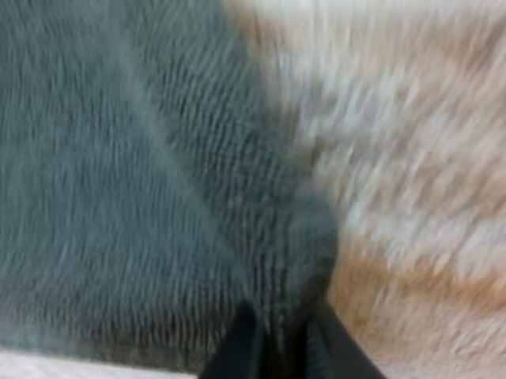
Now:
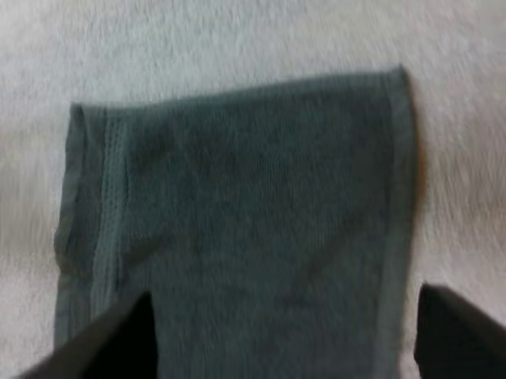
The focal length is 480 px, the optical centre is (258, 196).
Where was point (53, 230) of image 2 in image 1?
out of view
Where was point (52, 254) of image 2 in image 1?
out of view
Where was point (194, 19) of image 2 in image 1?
out of view
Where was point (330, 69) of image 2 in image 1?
out of view
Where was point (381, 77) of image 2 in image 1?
out of view
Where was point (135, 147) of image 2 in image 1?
out of view
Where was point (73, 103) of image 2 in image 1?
out of view
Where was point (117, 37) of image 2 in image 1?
out of view
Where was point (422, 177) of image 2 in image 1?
out of view
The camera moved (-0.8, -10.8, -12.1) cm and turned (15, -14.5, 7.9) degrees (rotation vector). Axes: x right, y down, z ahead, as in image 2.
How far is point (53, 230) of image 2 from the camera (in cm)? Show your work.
Match in image 1: out of view, so can't triangulate
Depth by eye ≈ 42.5 cm
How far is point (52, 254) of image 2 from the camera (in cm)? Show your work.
Match in image 1: out of view, so can't triangulate
Depth by eye ≈ 42.5 cm
